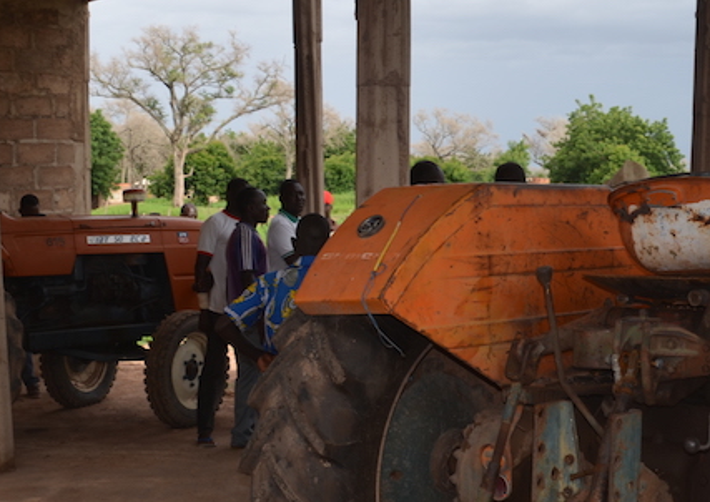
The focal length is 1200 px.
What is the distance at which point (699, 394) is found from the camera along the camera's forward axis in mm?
3378

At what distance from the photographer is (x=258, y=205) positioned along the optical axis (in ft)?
24.9

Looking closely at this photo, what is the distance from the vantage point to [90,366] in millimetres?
9562

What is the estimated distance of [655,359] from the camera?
303 cm

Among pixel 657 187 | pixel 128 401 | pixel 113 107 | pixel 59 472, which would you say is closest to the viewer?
pixel 657 187

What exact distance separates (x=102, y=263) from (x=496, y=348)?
593cm

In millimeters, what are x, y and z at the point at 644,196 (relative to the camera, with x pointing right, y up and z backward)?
(708, 130, -2977)

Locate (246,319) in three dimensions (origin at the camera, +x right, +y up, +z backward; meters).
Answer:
(-0.55, -0.35, -6.11)

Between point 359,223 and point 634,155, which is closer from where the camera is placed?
point 359,223

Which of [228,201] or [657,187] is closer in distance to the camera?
[657,187]

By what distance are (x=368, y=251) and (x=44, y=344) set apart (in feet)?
18.2

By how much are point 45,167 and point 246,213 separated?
546 cm

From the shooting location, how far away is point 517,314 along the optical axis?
345 cm

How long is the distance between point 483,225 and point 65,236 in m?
5.74

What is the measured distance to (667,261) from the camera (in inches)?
119

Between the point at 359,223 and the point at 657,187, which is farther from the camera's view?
the point at 359,223

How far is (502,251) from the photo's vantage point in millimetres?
3407

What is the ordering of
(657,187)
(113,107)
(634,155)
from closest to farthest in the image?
(657,187)
(634,155)
(113,107)

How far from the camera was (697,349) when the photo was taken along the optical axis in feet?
9.74

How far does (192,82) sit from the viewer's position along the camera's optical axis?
172ft

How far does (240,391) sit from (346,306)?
454 centimetres

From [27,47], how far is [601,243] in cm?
967

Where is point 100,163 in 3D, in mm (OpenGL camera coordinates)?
(-7283, 2480, -34694)
